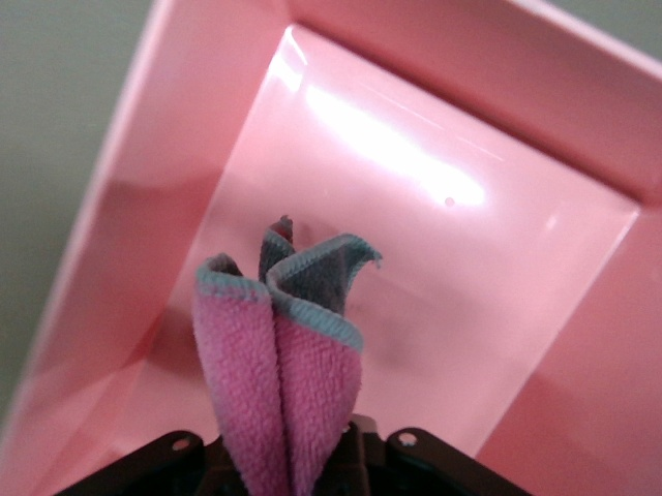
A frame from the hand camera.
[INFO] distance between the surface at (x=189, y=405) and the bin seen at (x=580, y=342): 24.5 cm.
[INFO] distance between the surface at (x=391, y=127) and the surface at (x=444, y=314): 11.6 cm.
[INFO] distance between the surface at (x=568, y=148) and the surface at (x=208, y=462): 22.3 cm.
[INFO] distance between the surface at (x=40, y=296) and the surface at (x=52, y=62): 14.3 cm.
